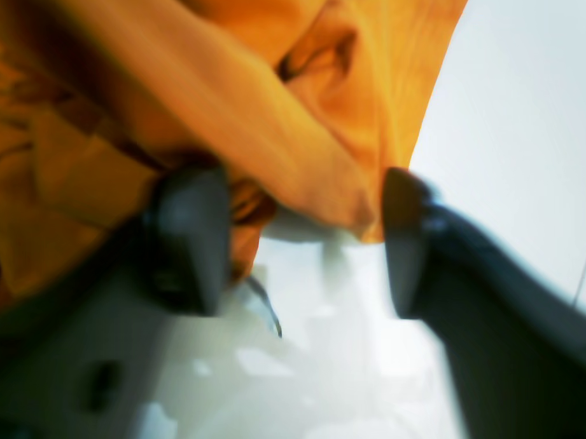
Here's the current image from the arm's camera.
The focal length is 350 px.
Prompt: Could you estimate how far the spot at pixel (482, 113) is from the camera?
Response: approximately 17.7 cm

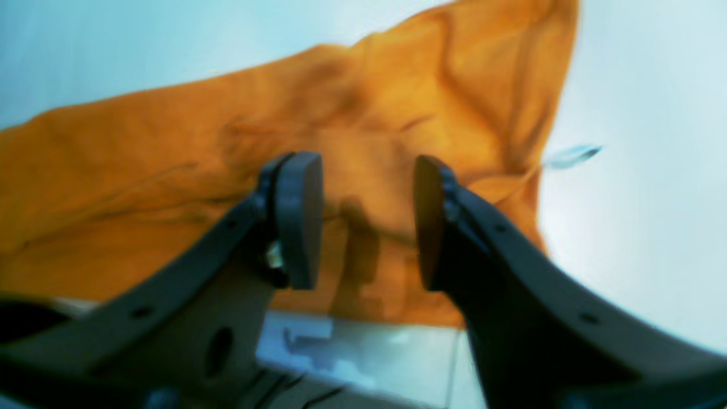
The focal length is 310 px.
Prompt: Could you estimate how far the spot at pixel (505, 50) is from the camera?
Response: approximately 16.6 cm

